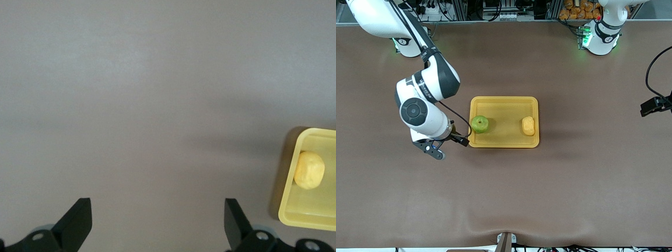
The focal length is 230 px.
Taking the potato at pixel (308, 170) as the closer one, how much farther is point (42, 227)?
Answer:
0.086 meters.
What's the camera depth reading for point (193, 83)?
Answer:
0.538 meters.
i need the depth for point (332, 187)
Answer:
0.564 meters.
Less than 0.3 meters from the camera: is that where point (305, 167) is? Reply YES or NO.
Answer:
NO.
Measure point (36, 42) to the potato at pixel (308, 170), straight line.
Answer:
0.712 meters.
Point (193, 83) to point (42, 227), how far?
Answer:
0.546 meters.
